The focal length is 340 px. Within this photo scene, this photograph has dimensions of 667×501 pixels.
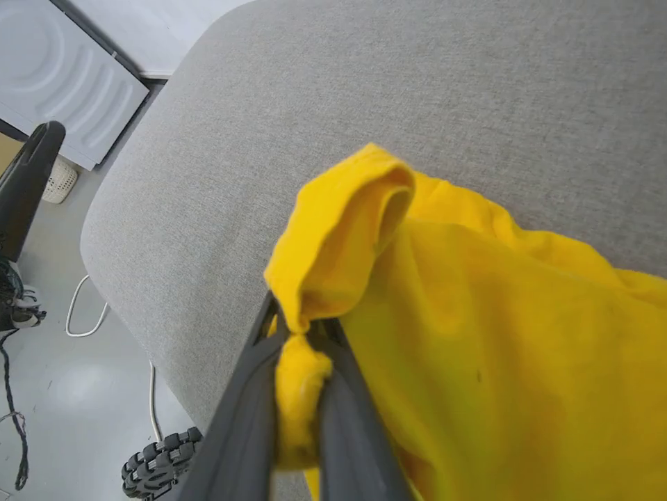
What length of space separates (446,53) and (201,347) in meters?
0.301

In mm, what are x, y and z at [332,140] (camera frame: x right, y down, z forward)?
(-1, -88, 275)

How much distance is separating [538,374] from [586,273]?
52 mm

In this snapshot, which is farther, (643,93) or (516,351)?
(643,93)

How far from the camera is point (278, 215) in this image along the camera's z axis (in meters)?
0.269

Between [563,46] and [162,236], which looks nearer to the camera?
[563,46]

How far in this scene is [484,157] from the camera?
0.215 metres

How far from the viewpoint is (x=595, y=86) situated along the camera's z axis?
8.14 inches

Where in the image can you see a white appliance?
(14, 63)

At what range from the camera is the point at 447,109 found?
0.796ft

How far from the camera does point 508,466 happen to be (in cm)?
13.1

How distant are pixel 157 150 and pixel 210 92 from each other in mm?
103

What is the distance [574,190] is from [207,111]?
376 mm

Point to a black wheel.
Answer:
(160, 465)

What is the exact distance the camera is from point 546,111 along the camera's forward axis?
21.2 cm

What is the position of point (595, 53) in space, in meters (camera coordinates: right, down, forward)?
(0.160, -0.120, 0.217)

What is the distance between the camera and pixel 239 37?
463mm

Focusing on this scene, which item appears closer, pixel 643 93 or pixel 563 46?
pixel 643 93

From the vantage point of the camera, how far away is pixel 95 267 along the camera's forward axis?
407 millimetres
